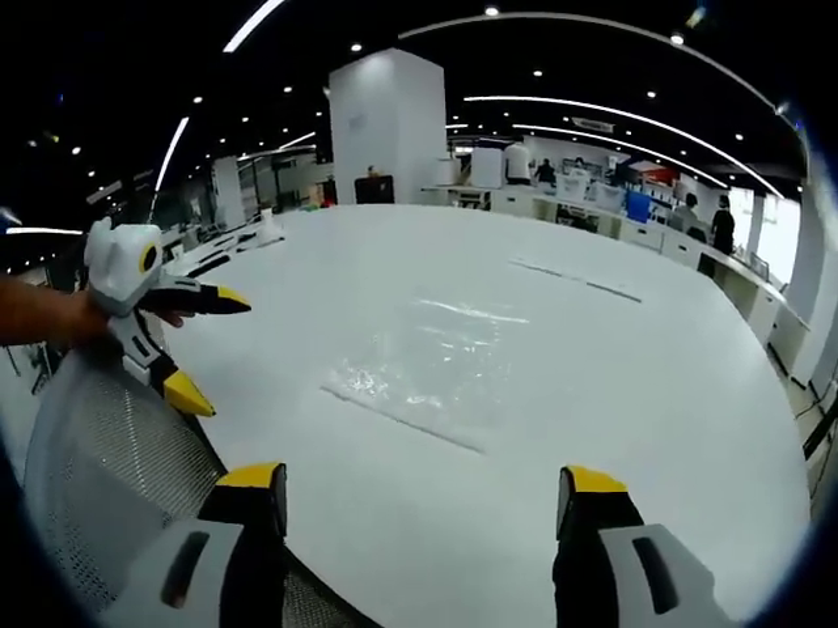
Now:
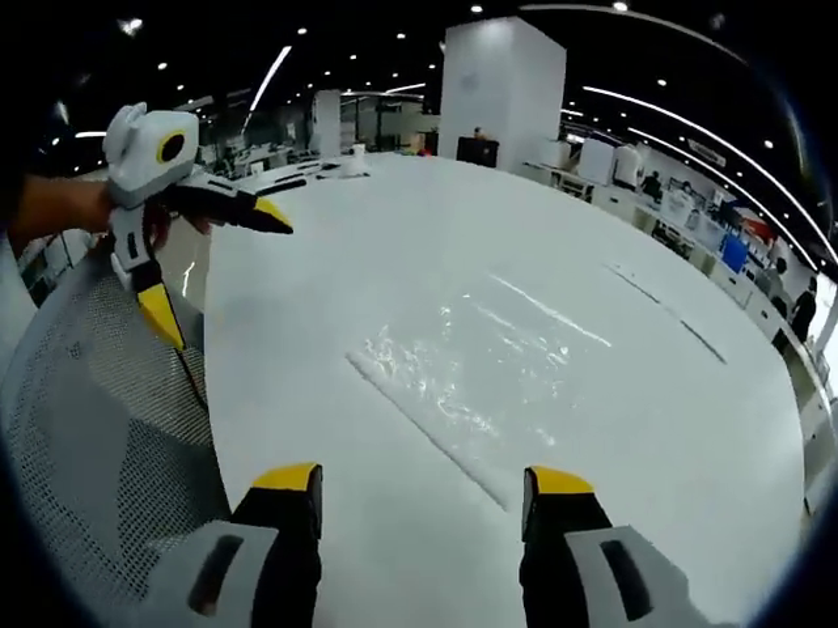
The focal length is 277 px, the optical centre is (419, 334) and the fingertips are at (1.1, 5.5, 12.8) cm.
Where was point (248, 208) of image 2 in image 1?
[212, 298]
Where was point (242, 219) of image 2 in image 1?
[209, 307]
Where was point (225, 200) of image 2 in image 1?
[192, 295]
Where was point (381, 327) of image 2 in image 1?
[342, 361]
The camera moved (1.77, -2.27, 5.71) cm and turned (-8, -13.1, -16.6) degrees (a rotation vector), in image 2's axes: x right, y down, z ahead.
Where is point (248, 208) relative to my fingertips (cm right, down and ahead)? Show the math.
In image 1: (212, 298)
Lens distortion: too large to triangulate
Depth ≈ 19.5 cm
Right of the camera ≈ -15.4 cm
Down from the camera ≈ -11.3 cm
From the fingertips = (right, down, depth) - fingertips = (-15.4, -11.3, 19.5) - (1.1, 5.5, 12.8) = (-16.5, -16.8, 6.7) cm
Between the fingers? no
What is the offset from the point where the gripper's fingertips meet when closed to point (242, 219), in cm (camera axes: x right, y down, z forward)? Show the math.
In image 1: (209, 307)
Lens distortion: too large to triangulate
Depth ≈ 19.8 cm
Right of the camera ≈ -16.0 cm
Down from the camera ≈ -10.5 cm
From the fingertips = (right, down, depth) - fingertips = (-16.0, -10.5, 19.8) - (1.1, 5.5, 12.8) = (-17.1, -16.0, 7.0) cm
Between the fingers? no
